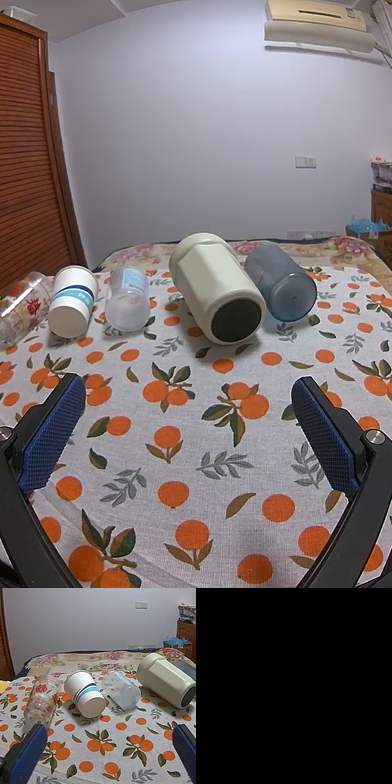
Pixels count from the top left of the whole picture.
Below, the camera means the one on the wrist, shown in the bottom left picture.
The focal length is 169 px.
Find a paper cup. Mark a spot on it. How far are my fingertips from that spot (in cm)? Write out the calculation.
Where the fingertips would meet: at (110, 723), depth ≈ 13.1 cm
Paper cup: at (86, 695), depth ≈ 30.9 cm
Forward = object depth − fingertip depth = 30.9 − 13.1 = 17.8 cm
Right of the fingertips ≈ -4.5 cm
Down from the fingertips ≈ -0.6 cm
Straight-line distance = √(forward² + right² + down²) = √(17.8² + (-4.5)² + (-0.6)²) = 18.4 cm
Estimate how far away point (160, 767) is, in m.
0.220
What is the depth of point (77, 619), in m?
2.089
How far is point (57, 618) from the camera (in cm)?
203.5
